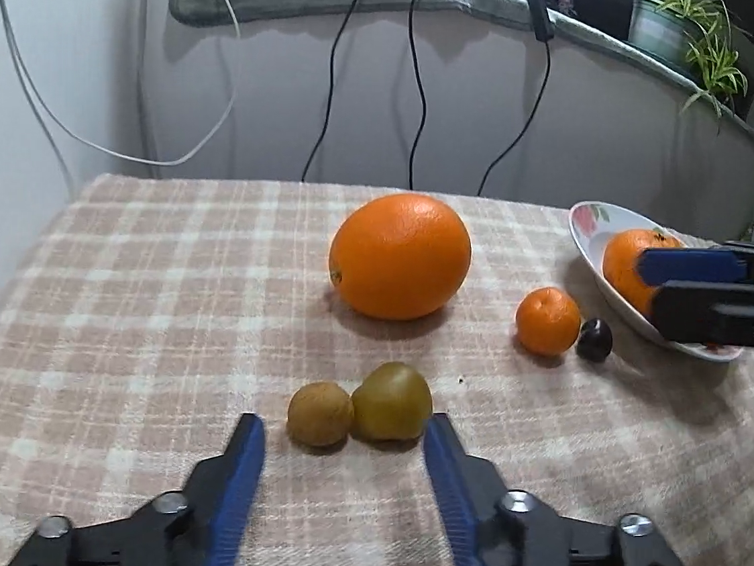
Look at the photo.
closest to lens, the plate or the small brown fruit seen at (320, 409): the small brown fruit
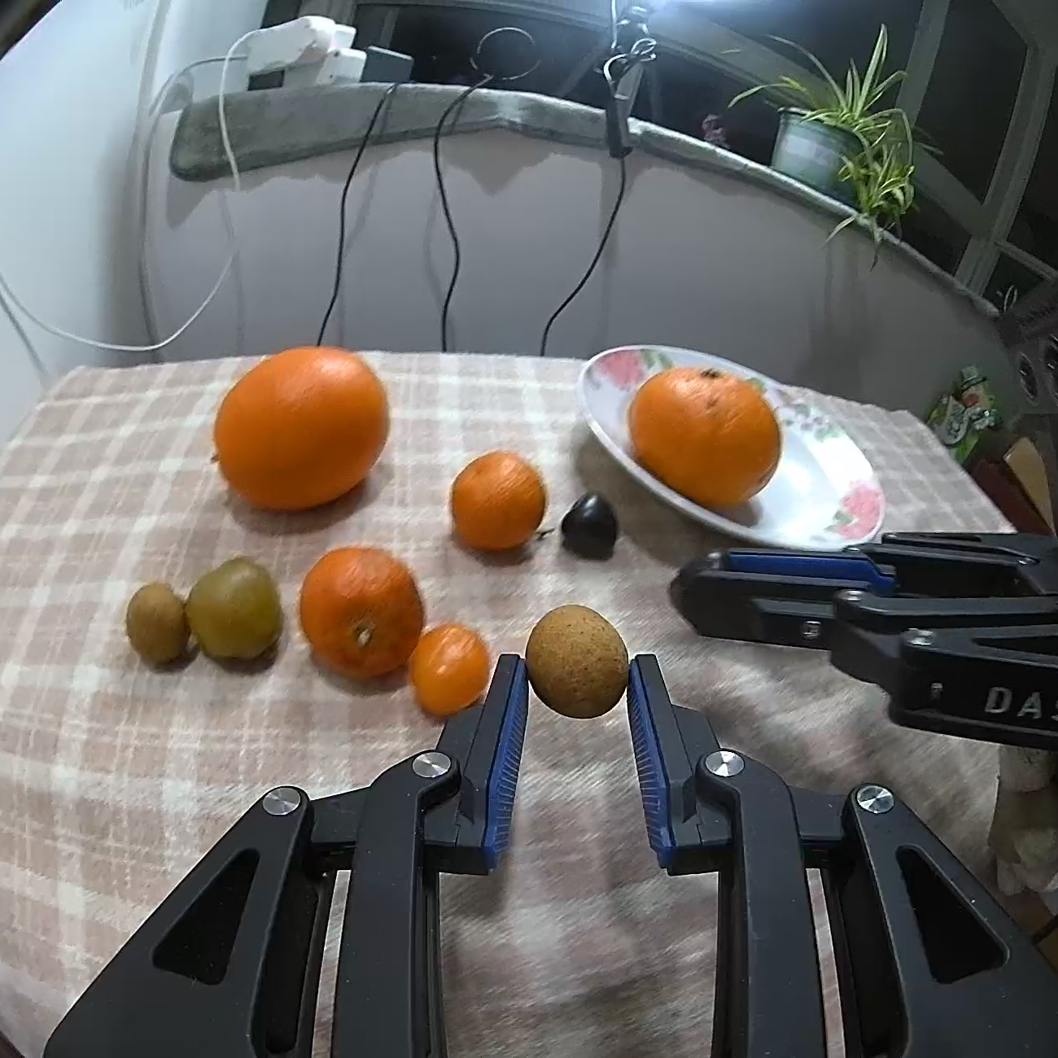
closest to lens, the smaller orange seen at (449, 662) or the white flowered plate: the smaller orange
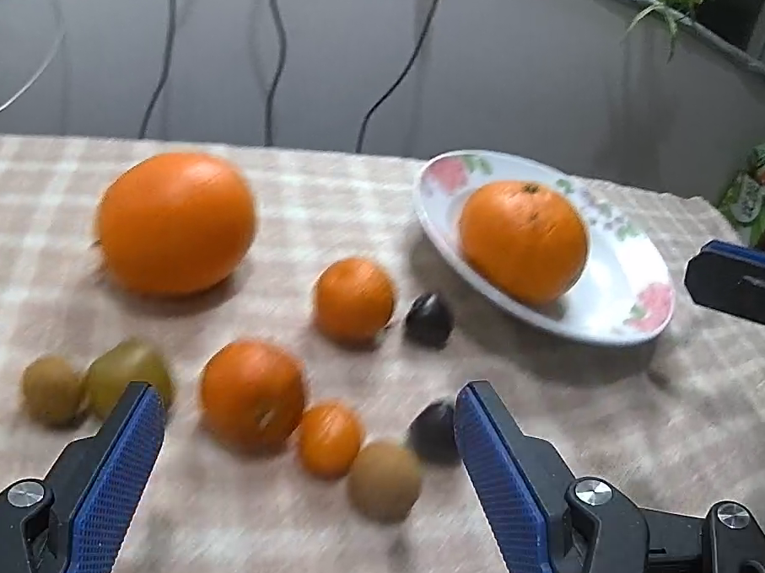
closest to lens, the smaller orange seen at (331, 433) or the large orange seen at (176, 221): the smaller orange
